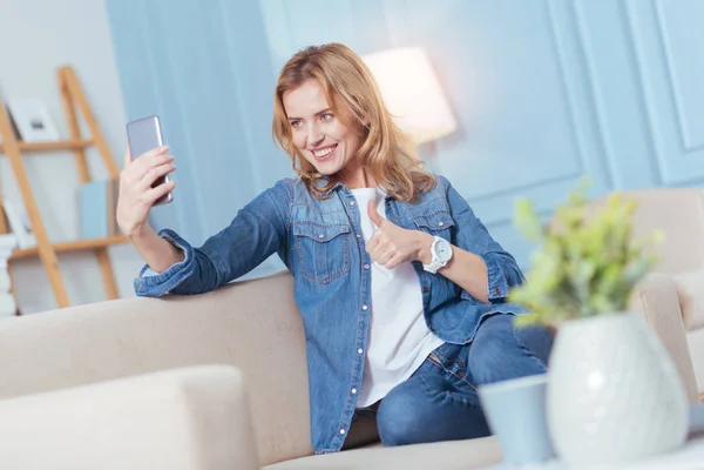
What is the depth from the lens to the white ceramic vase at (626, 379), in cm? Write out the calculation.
Edge pixels: (618, 313), (618, 462)
Real span across the line of sight ≈ 16.9 cm
Span in the image = 462 − 313 = 149 px
Focal length ≈ 1580 px
Distance = focal length × real span ÷ span in the image = 1580 × 16.9 ÷ 149 = 179.2 cm
